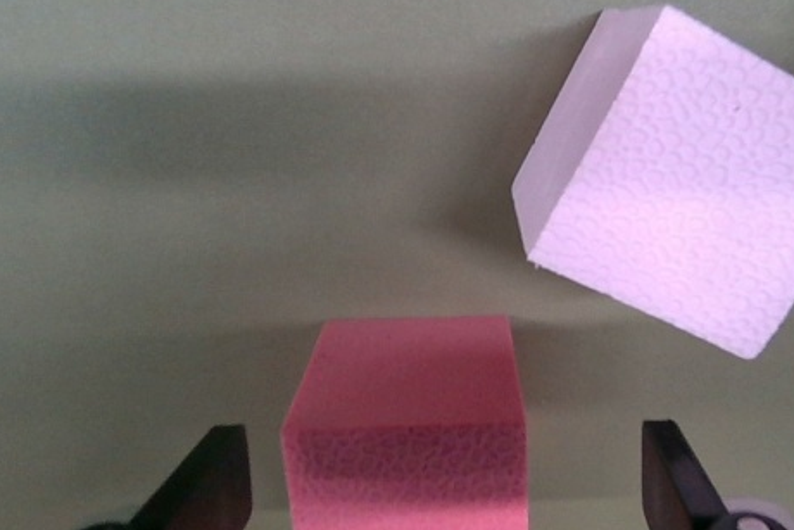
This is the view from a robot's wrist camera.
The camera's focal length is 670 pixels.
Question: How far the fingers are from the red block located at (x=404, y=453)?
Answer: About 11 mm.

